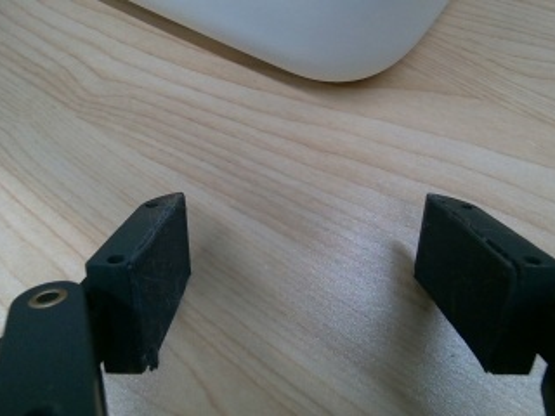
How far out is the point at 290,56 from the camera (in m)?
0.124

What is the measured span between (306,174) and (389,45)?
4.9cm

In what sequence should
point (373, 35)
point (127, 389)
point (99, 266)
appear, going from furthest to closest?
point (373, 35) > point (127, 389) > point (99, 266)

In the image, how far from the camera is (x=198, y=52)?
147mm

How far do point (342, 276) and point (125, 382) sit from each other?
2.41 inches

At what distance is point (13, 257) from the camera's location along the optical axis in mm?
106

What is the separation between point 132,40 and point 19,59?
44mm

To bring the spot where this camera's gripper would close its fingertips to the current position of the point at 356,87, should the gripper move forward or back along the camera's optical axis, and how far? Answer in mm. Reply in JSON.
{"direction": "forward", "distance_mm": 27}

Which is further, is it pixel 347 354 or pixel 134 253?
pixel 347 354

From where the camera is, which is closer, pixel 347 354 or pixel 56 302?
pixel 56 302

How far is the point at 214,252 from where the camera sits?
0.108 m

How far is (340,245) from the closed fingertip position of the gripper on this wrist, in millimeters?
12

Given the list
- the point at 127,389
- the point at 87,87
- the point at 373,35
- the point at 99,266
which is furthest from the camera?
the point at 87,87

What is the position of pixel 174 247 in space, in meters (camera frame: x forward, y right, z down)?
(0.081, -0.022, 0.008)

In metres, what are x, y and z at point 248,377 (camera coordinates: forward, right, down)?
(0.092, -0.007, 0.041)

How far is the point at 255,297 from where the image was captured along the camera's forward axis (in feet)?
0.334

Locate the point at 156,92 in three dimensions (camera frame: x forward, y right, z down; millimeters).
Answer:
(137, -44, -42)

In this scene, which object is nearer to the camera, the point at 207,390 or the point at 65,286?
the point at 65,286

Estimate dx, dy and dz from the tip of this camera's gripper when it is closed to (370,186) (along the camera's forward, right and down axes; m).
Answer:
(0.006, 0.022, -0.013)

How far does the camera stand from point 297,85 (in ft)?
0.457

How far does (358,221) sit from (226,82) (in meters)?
0.072

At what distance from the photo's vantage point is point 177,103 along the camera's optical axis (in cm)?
13.5

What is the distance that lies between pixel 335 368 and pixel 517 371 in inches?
1.57

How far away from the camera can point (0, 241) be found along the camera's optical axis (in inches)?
4.26

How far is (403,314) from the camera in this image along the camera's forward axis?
0.328ft

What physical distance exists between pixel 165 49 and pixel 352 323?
0.405 ft

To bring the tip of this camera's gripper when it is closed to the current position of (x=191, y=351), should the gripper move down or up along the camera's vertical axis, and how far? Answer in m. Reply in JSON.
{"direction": "down", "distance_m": 0.030}
